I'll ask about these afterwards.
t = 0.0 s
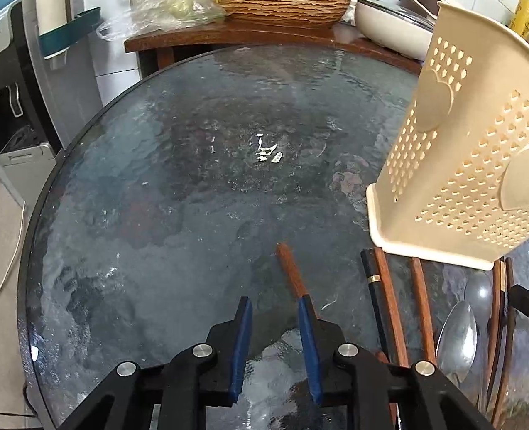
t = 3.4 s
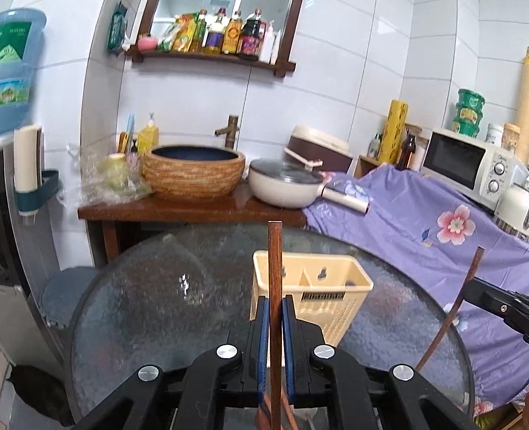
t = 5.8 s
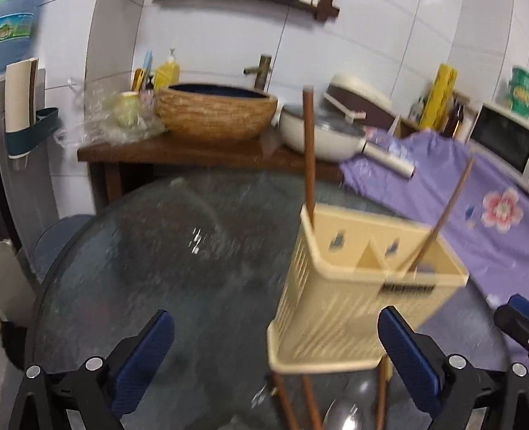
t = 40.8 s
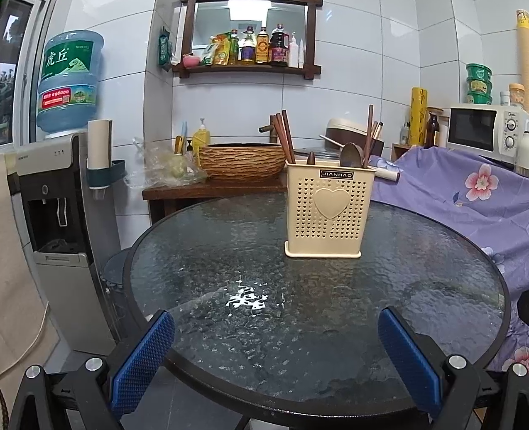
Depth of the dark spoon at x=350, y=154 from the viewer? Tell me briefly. 41.2 cm.
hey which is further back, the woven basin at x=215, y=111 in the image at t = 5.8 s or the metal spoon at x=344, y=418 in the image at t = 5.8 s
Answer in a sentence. The woven basin is the more distant one.
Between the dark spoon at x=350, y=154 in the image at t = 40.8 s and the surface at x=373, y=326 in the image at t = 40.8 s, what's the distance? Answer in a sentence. The distance is about 28.0 cm.
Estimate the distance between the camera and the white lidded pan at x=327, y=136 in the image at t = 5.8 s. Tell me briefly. 68.6 cm or so.
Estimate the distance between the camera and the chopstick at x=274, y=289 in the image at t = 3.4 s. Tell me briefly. Looks like 11.8 cm.
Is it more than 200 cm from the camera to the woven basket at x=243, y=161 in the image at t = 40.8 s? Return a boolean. False
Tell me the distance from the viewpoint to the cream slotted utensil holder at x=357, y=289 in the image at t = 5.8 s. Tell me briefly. About 14.7 cm.
